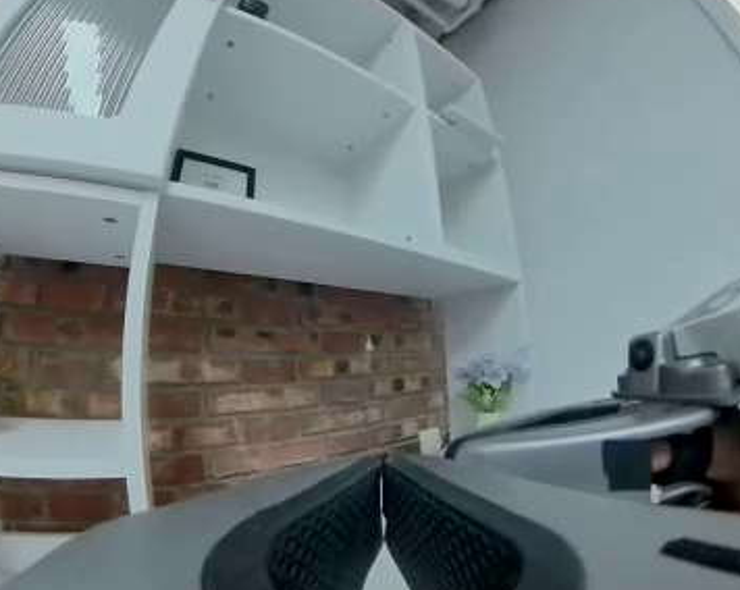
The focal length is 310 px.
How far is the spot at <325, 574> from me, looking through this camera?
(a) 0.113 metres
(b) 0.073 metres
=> b
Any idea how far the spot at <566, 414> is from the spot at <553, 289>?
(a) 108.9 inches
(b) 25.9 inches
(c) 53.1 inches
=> b
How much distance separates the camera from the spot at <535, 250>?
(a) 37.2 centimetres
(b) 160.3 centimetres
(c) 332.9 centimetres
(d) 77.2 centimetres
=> d
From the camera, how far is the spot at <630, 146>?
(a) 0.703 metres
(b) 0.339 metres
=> a
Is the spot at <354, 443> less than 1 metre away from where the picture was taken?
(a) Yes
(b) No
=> a
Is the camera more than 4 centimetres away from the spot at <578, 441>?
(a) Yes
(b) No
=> a
